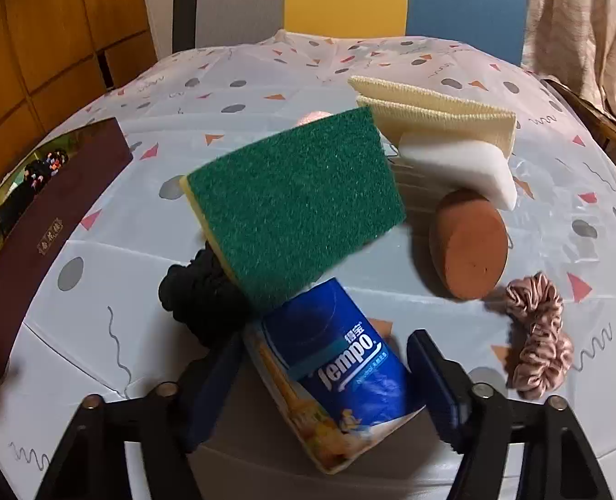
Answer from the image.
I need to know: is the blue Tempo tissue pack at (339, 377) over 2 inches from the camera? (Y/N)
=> Y
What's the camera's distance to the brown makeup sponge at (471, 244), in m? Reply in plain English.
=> The depth of the brown makeup sponge at (471, 244) is 0.130 meters.
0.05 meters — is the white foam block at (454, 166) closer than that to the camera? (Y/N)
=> N
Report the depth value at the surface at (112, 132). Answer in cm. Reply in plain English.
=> The surface at (112, 132) has a depth from the camera of 21.6 centimeters.
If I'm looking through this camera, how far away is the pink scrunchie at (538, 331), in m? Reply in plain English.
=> The pink scrunchie at (538, 331) appears at a camera distance of 0.107 meters.
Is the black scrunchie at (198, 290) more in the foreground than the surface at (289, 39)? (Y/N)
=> Y
